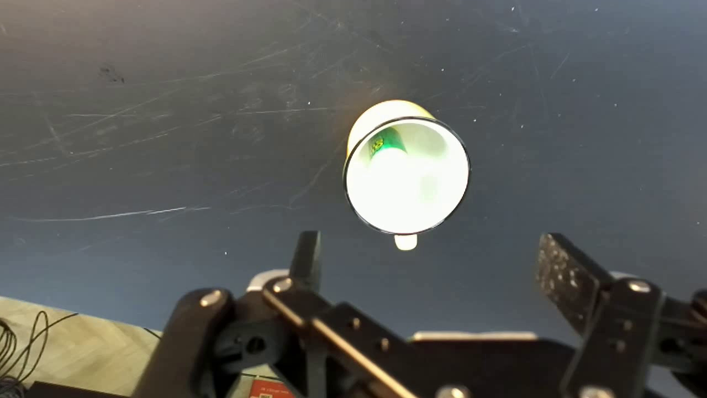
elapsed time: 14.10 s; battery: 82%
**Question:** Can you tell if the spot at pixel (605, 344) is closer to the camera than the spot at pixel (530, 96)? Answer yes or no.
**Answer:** yes

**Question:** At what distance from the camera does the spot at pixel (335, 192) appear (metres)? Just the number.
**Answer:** 0.399

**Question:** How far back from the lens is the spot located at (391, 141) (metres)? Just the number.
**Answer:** 0.296

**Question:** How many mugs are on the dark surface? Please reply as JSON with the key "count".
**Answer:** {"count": 1}

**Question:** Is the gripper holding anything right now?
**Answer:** No, its jaws are open and don't appear to be holding anything.

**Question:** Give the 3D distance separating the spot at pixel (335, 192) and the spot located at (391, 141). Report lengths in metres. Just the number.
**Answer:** 0.118

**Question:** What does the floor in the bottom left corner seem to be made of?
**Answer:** It looks like wood or a wood-effect covering.

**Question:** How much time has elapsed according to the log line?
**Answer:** The elapsed time is 14.10 s.

